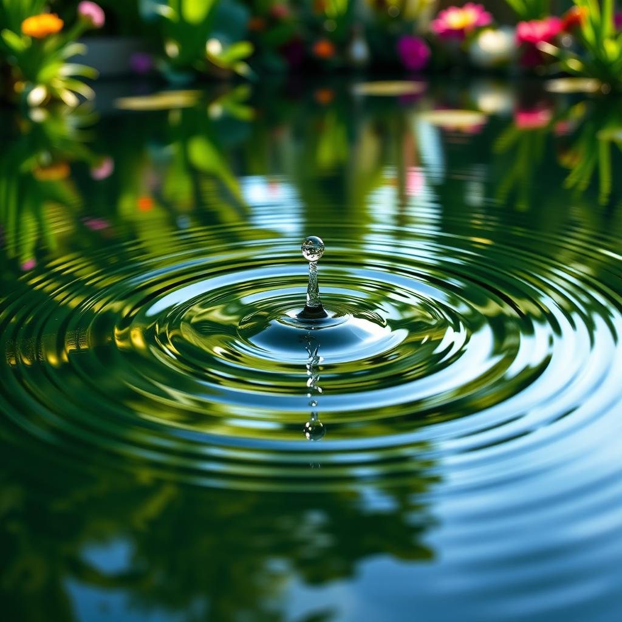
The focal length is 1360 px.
Of the orange flower at (42, 25) and the white flower at (493, 47), the one in front from the camera's view is the orange flower.
The camera is separated from the pink flower at (539, 30) by 6.1 ft.
Measured in 3D, the distance from the pink flower at (539, 30) to the white flower at (493, 47) is 0.4 ft.
Of pixel (172, 442) and pixel (291, 245), the lower depth value goes to pixel (172, 442).
The depth of pixel (525, 352) is 3.1 ft.
